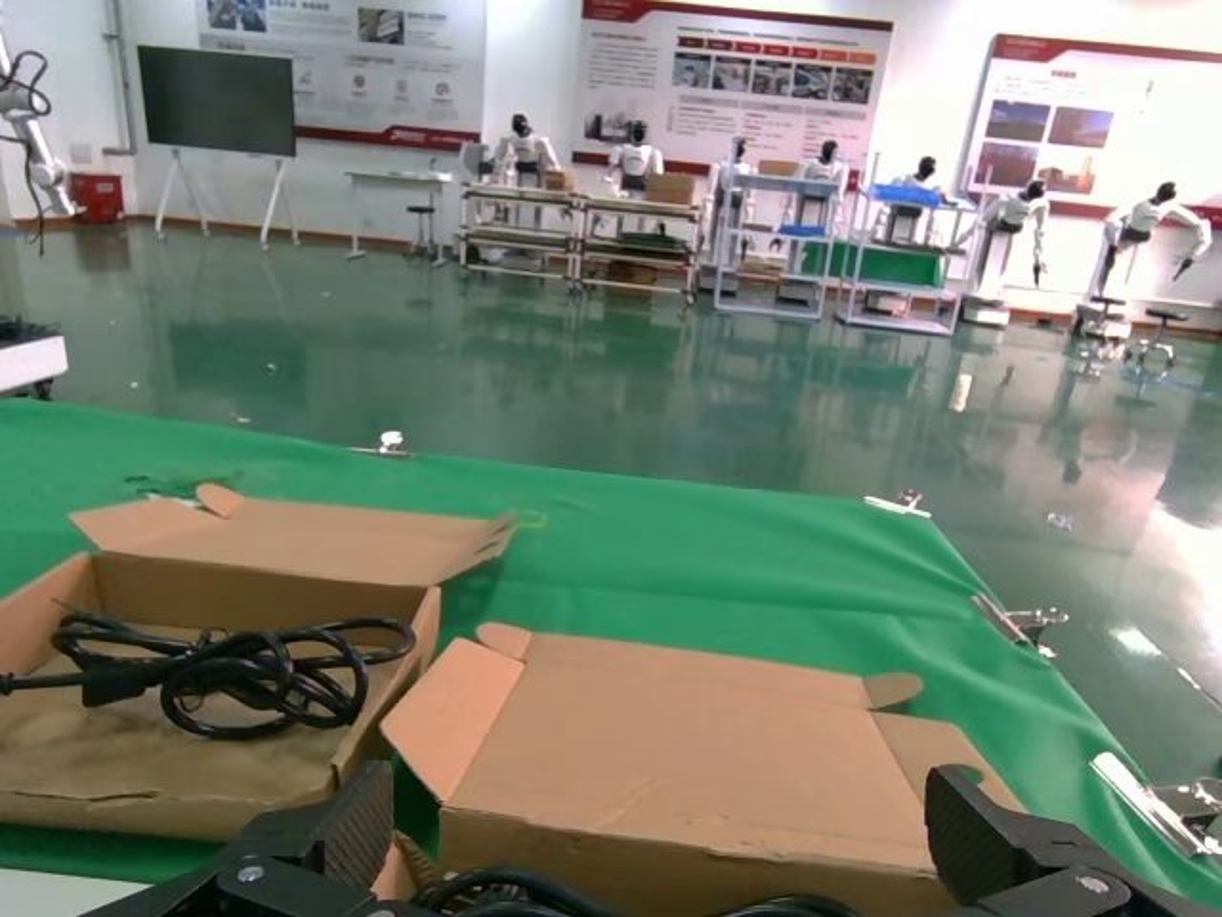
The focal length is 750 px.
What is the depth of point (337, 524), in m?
0.692
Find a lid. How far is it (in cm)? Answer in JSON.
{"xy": [298, 539], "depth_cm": 63.4}
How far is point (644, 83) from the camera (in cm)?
610.3
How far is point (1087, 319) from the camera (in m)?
6.177
